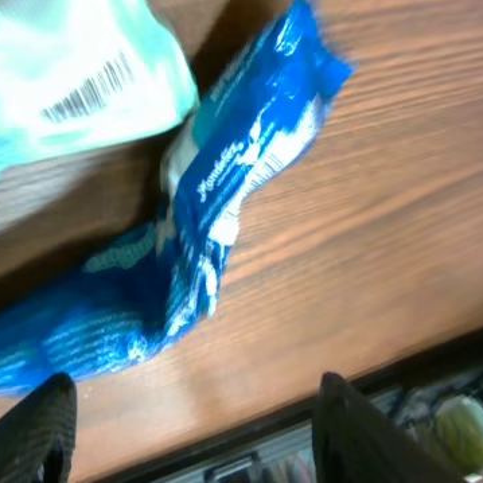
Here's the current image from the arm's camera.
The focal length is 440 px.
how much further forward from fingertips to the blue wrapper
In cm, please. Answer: 5.0 cm
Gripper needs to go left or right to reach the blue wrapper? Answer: left
